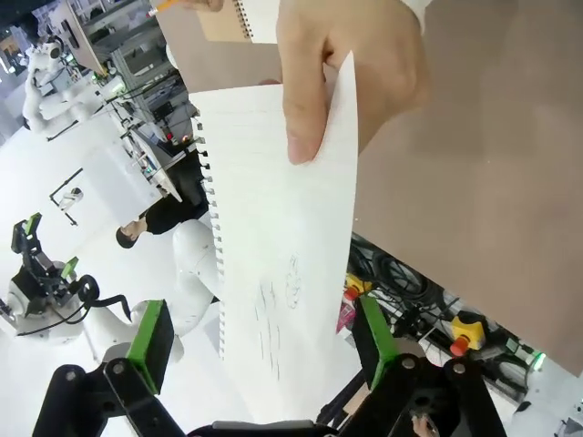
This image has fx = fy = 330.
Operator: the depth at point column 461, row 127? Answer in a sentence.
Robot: It's roughly 11.0 in from the lens.
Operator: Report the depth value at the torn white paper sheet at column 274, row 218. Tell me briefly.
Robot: Depth: 7.4 in.
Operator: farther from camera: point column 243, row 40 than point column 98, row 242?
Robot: No.
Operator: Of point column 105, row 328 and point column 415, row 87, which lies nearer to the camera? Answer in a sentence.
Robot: Point column 415, row 87 is in front.
